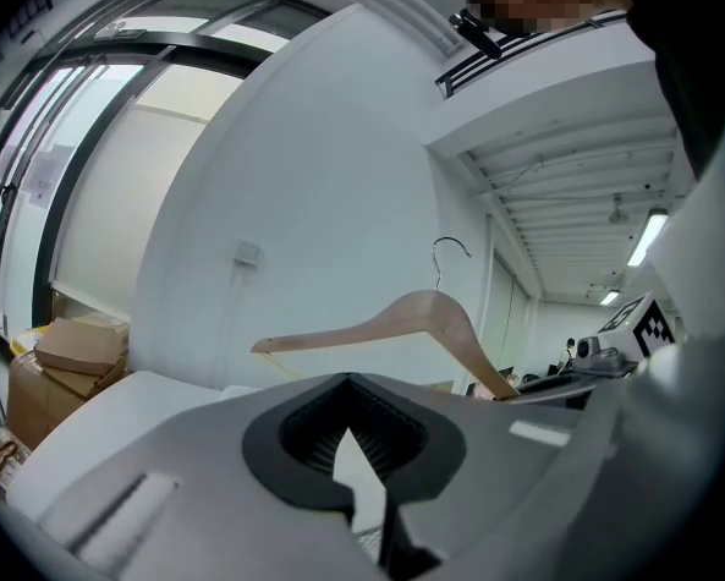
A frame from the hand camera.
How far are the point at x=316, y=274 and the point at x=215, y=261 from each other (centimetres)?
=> Roughly 40.5 cm in a straight line.
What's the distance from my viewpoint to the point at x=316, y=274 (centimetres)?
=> Roughly 77.8 cm.
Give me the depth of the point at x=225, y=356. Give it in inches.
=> I'd say 23.1 in.
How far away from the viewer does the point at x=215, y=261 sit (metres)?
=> Approximately 0.558 m.
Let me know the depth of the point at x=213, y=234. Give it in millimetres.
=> About 544 mm.
